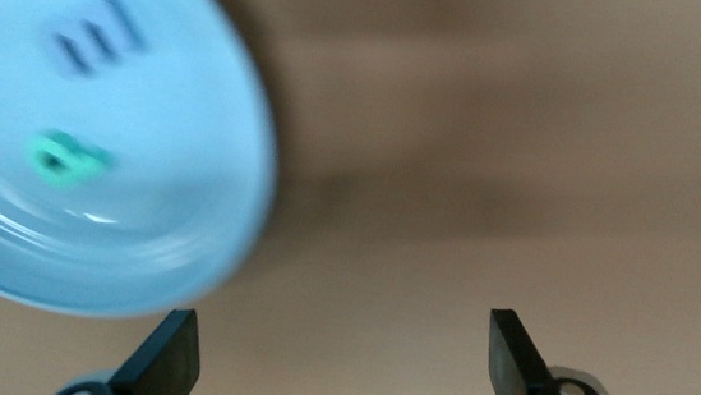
**Question:** So how far away from us is the blue plate at x=157, y=203 in this picture? Tell me briefly.
**Answer:** Estimated at 0.232 m.

**Question:** The gripper should point straight at the blue plate at x=157, y=203. How far must it move in each in-plane direction? Tell me briefly.
**Answer:** Go 0.093 m to the left and 0.023 m up.

